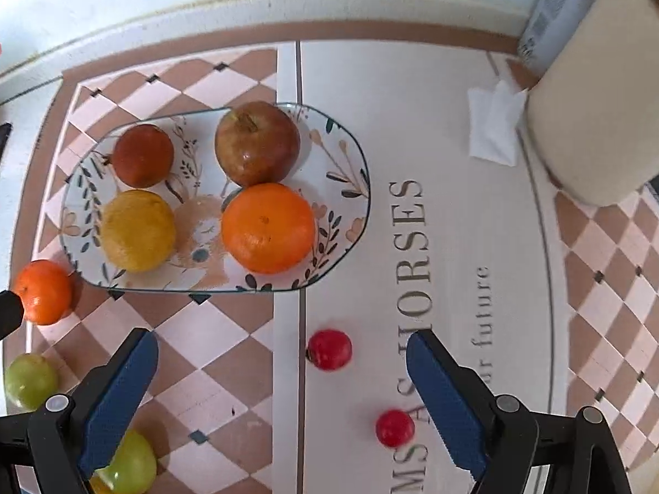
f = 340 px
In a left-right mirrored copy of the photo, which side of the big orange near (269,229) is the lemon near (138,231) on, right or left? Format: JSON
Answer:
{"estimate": "right"}
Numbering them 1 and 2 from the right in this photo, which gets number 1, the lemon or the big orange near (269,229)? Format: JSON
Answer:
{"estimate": "the big orange"}
